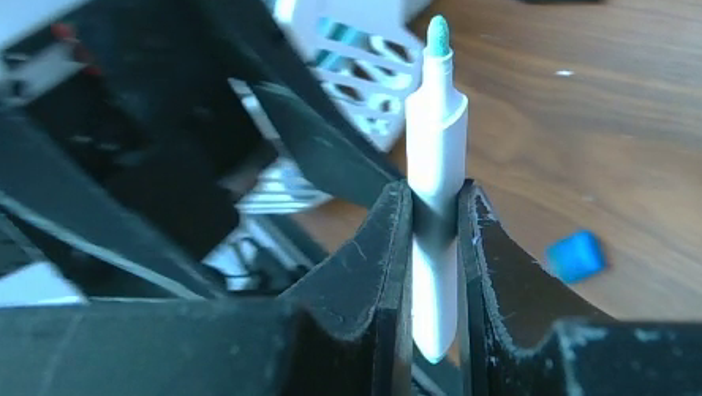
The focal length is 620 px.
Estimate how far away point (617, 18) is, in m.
0.41
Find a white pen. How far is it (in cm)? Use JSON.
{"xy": [435, 108], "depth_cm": 12.2}
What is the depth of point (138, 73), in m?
0.21
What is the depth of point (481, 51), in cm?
49.2
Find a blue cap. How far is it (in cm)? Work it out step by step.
Location: (576, 258)
Endpoints: (566, 237), (584, 278)
Apparent size = sqrt((584 - 566)^2 + (278 - 237)^2) = 45 px
True size ≈ 2.7 cm
Depth = focal length * true size / apparent size = 620 * 2.7 / 45 = 37.2 cm
